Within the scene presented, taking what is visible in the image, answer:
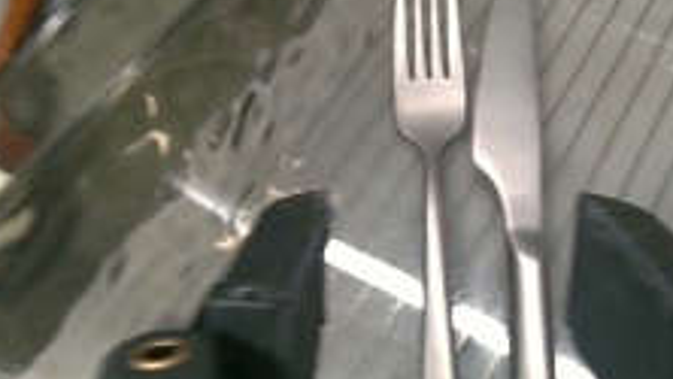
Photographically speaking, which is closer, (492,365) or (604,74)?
(492,365)

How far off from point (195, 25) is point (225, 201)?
54 millimetres

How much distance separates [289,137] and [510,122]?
2.84 inches

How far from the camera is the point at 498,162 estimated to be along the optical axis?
0.202m

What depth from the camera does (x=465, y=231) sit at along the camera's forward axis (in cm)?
19.5

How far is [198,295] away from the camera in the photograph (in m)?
0.197

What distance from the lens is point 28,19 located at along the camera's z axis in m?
0.258

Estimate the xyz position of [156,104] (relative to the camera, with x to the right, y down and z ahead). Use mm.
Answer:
(-52, -25, 196)

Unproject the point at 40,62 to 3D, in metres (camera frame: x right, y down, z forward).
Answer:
(-0.067, -0.029, 0.154)

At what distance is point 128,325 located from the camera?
19.7cm

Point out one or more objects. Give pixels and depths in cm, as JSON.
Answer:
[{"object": "steel fork", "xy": [428, 104], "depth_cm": 21.7}, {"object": "steel knife", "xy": [510, 134], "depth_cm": 20.7}]

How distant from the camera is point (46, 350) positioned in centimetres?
19.6

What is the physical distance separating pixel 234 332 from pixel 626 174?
0.525 ft

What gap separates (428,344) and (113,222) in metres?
0.100

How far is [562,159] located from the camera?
20.3 centimetres

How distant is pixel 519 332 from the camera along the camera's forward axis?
176mm

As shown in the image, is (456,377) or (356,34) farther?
(356,34)

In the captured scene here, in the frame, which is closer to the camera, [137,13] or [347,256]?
[137,13]
